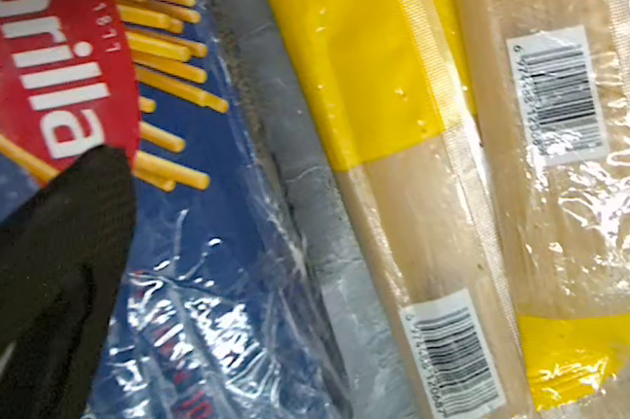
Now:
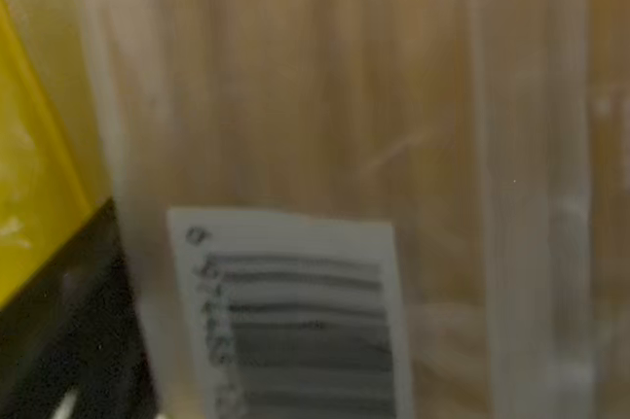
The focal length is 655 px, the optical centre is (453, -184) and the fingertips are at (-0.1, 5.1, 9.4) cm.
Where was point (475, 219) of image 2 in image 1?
[609, 18]
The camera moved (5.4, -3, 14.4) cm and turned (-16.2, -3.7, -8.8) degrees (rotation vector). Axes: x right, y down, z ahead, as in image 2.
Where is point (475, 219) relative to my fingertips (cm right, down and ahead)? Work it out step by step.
Same point in image 1: (609, 18)
Lens distortion: small
Corrected for the turn = (609, 18) rotated by (16.2, 3.7, 8.8) degrees = (628, -147)
Disparity in y = -147 - 219 = -366 px
Pixels from centre = -147 - (-184) = 37 px
Depth = (focal length × move down - pixels from centre × move ahead) / disparity = (655 × (-3) - 37 × 14.4) / (-366) = (-1965 - 532.8) / (-366) = -2497.8 / (-366) = 6.8 cm
Right of the camera ≈ 0.2 cm
Down from the camera ≈ 3.9 cm
From the fingertips = (right, down, depth) - fingertips = (0.2, 3.9, 6.8) - (-0.1, 5.1, 9.4) = (0.3, -1.2, -2.6) cm
Would the fingertips close on that exact spot? no
